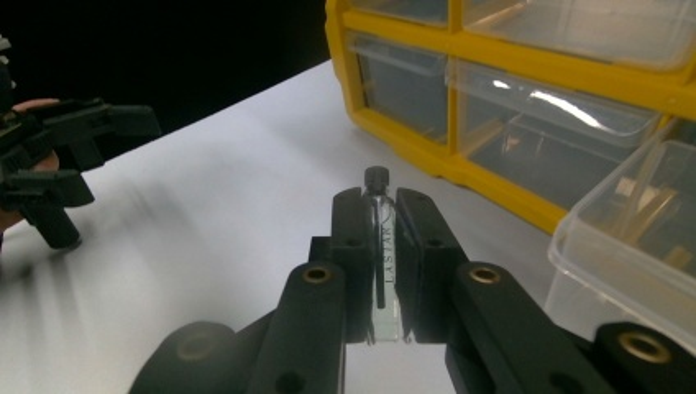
<question>camera to the spot at 97,334 distance pls
In centimeters, please.</question>
<answer>25.2 centimeters</answer>
<question>Range to the spot at 468,355, in centimeters?</question>
<answer>6.6 centimeters</answer>
<question>In the actual world, the vial seen at 381,247 is how far from the spot at 332,189, in centimeters?</question>
<answer>23.2 centimeters</answer>
<question>So which is further, the spot at 626,307 or the vial seen at 381,247?</question>
<answer>the spot at 626,307</answer>
<question>depth from camera for the spot at 361,41
In centimeters, please.</question>
<answer>30.2 centimeters</answer>
